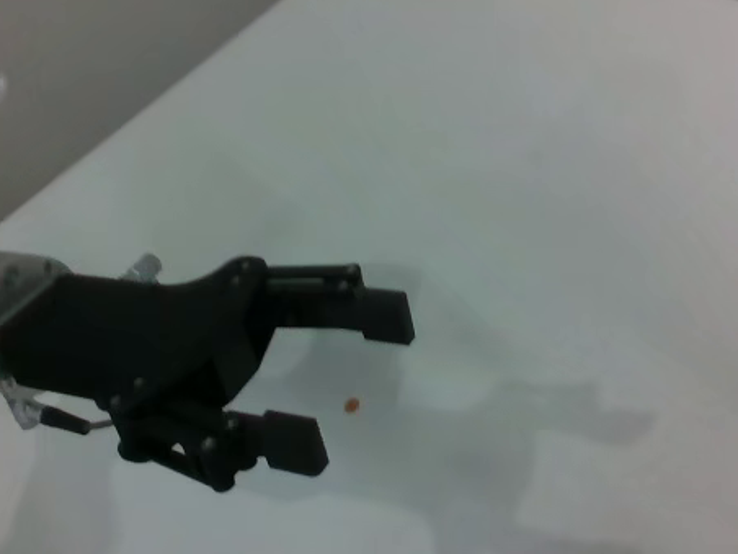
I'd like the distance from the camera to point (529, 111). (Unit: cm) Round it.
57 cm or so.

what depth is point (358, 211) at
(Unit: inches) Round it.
It's 23 in away.

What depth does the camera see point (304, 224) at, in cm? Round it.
It's about 60 cm away.

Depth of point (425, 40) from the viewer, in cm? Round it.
The camera is 67 cm from point (425, 40).

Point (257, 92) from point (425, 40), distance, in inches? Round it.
Looks like 5 in.

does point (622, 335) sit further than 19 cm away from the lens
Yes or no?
Yes

